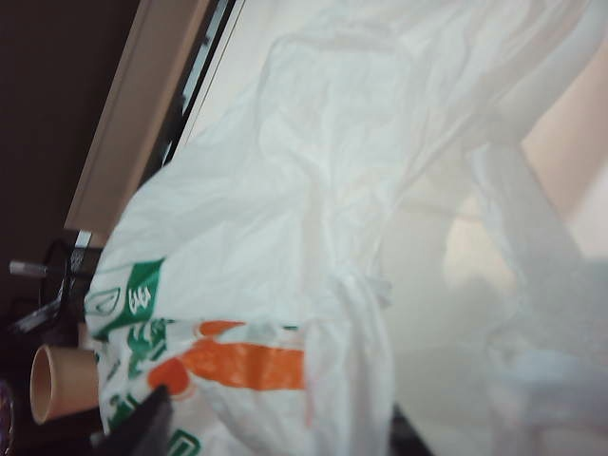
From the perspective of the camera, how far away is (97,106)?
538 millimetres

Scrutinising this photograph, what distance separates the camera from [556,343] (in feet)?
0.647

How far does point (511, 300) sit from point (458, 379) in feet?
0.167

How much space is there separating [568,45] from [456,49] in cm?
6.0

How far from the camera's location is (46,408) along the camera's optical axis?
44.6cm

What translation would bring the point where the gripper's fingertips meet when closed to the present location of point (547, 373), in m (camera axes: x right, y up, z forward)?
(0.117, -0.028, 0.103)

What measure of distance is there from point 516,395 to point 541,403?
0.011 metres

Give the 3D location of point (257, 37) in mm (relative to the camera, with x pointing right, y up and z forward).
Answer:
(-50, 179, 403)

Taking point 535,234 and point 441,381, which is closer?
point 535,234

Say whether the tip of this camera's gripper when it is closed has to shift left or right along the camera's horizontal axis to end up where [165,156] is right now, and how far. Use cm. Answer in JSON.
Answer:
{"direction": "left", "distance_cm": 16.4}

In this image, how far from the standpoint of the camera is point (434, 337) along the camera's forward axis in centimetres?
24.1

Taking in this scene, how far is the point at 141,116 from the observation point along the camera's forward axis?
0.537 meters

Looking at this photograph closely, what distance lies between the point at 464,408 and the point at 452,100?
16.9cm

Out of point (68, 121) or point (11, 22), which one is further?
point (68, 121)

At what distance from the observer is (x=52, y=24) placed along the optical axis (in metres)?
0.464

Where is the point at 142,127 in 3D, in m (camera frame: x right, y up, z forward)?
(-0.213, 0.128, 0.545)

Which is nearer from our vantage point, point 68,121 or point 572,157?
point 572,157

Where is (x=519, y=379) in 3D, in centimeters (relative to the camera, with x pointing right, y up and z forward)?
(9.8, -7.1, 20.6)

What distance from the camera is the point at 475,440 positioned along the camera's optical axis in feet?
0.718

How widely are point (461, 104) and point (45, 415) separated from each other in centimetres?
47.4

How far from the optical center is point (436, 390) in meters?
0.236

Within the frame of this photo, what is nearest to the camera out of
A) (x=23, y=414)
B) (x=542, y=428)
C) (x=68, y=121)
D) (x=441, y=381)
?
(x=542, y=428)

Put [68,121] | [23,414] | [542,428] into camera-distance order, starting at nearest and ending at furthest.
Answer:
[542,428] → [23,414] → [68,121]

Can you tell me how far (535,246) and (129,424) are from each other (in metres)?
0.192

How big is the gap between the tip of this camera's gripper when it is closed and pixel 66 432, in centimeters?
50.4

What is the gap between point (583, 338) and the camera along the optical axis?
0.190m

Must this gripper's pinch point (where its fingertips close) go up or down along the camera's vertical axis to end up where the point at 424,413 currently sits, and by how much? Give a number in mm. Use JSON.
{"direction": "down", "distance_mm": 65}
